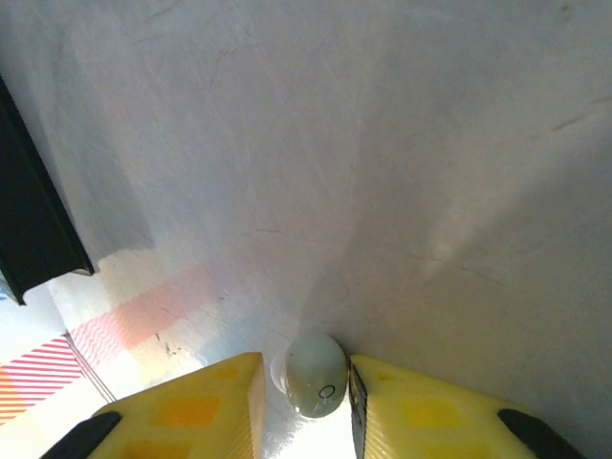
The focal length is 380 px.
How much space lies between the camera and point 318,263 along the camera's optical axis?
0.087 meters

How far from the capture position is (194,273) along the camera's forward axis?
13.6cm

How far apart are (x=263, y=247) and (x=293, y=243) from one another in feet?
0.040

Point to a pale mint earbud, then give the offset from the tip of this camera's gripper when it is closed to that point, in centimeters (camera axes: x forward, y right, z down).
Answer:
(316, 378), offset (-0.5, 0.2, -0.1)

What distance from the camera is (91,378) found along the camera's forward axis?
0.515 metres

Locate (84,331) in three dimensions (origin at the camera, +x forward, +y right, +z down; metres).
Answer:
(0.378, -0.220, 0.102)

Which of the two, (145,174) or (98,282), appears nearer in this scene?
(145,174)

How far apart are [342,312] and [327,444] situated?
0.057 metres

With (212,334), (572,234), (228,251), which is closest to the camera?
(572,234)

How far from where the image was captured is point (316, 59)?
0.216ft

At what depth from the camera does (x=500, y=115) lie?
49 millimetres

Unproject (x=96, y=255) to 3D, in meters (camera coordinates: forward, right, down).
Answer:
(0.226, -0.124, 0.015)

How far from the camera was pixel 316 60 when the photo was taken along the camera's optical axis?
0.216 ft

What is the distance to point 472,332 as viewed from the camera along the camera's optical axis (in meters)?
0.065

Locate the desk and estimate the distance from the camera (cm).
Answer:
(382, 143), 6.3 cm

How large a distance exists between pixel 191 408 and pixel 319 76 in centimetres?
6.4

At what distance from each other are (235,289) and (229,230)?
2.2 cm

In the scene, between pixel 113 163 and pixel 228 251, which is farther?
pixel 113 163

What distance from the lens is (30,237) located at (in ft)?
0.732
